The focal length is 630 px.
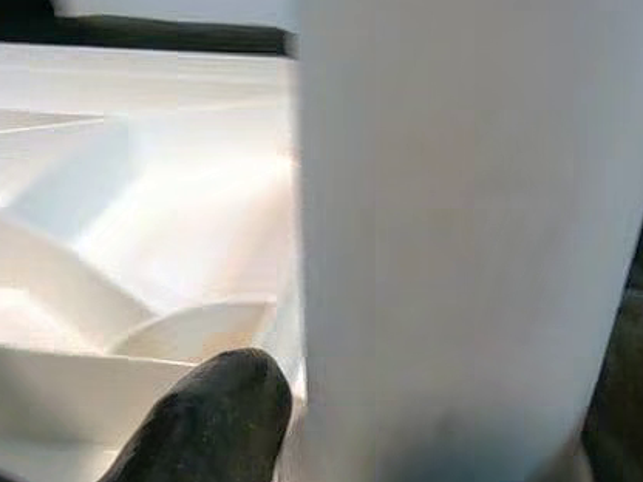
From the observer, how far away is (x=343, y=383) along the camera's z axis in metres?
0.068

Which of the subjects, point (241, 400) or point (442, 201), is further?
point (241, 400)

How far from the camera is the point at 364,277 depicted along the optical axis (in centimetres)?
6.1

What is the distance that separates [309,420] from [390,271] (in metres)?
0.027

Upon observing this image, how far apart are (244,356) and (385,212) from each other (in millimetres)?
40

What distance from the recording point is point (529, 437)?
0.066 metres

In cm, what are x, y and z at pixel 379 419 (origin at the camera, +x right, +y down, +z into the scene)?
(0.6, 1.9, 6.7)

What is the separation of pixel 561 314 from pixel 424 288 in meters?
0.014

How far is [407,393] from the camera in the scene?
64 millimetres

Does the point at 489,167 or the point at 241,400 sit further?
the point at 241,400

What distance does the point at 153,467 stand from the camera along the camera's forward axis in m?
0.064

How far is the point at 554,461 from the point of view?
0.229ft

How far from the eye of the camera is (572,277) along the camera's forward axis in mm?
58

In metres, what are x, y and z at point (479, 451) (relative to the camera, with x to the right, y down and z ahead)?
(0.017, 0.023, 0.066)

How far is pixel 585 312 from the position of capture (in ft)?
0.199

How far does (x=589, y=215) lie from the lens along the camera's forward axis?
0.056 m

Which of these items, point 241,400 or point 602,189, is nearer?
point 602,189

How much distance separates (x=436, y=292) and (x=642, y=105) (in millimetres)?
25

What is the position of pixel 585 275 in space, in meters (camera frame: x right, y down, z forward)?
(0.025, 0.003, 0.059)
